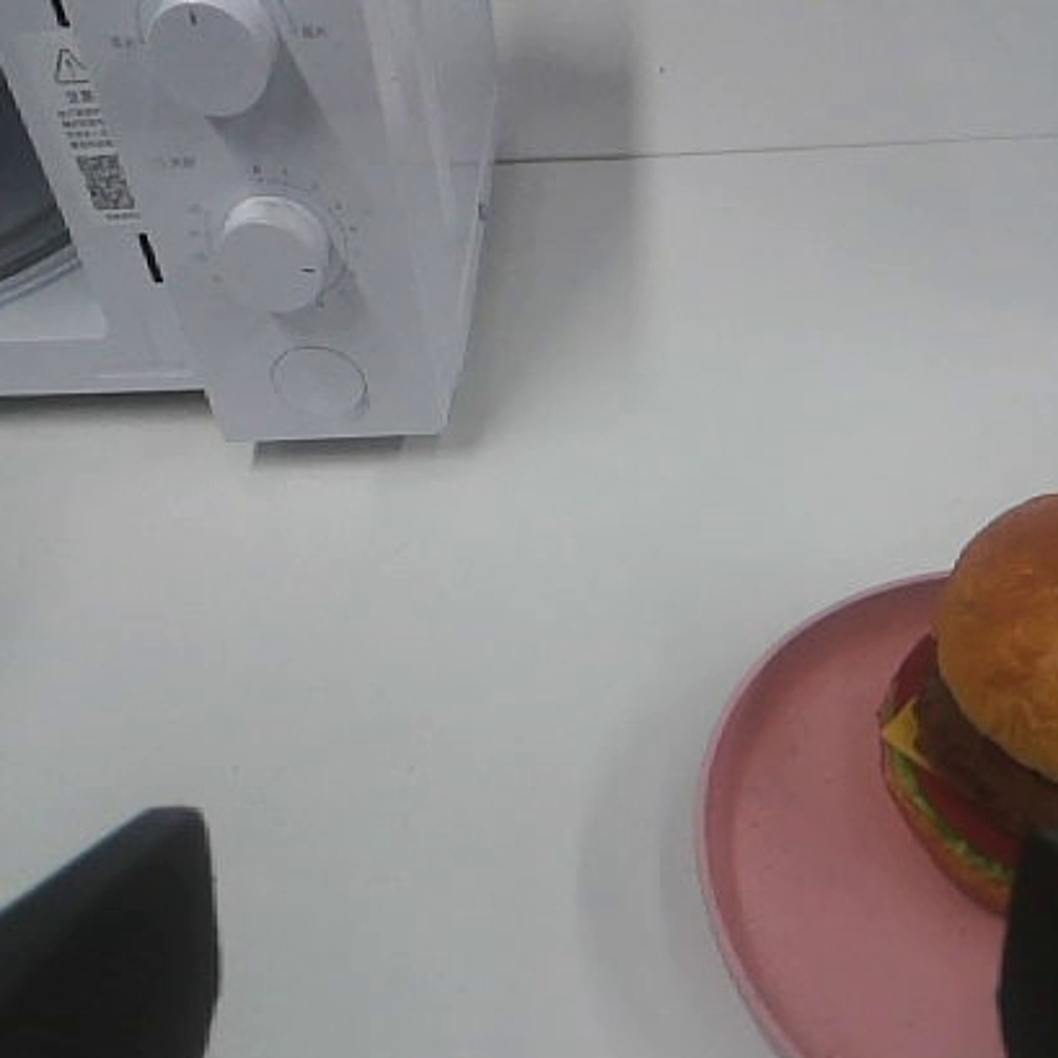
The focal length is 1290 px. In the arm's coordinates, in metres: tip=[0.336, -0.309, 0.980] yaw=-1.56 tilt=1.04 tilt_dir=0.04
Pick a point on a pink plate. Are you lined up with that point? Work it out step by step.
Pink plate: pixel (826, 906)
Going straight down, the gripper lands: below the picture
Gap right in the picture ≈ 0.053 m
Gap up in the picture ≈ 0.105 m
Picture right, in the arm's axes = (cos(yaw), sin(yaw)) = (cos(-1.56), sin(-1.56)) = (0.011, -1.000)
Picture up, in the arm's axes = (-sin(yaw), cos(yaw)) = (1.000, 0.011)
Move = gap right × picture right + gap up × picture up = 0.053 × (0.011, -1.000) + 0.105 × (1.000, 0.011) = (0.106, -0.052) m
Target = tip + move = (0.336, -0.309) + (0.106, -0.052) = (0.442, -0.361) m
Distance to move = √(0.106² + (-0.052)²) = 0.118 m
Lined up (within 0.02 m)? 0.118 ≥ 0.02, so no
